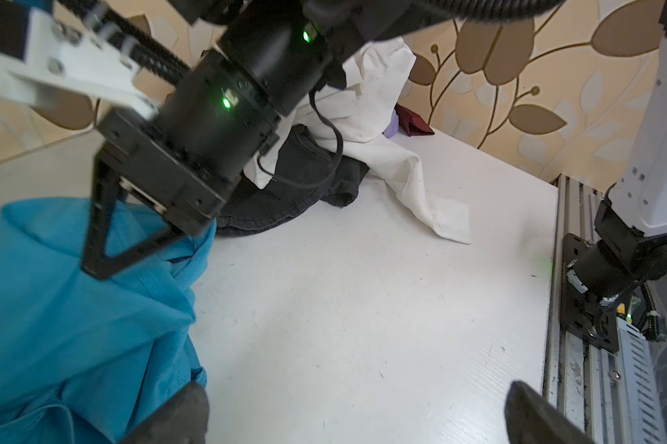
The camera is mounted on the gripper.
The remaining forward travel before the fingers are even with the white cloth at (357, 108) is 0.418 meters.
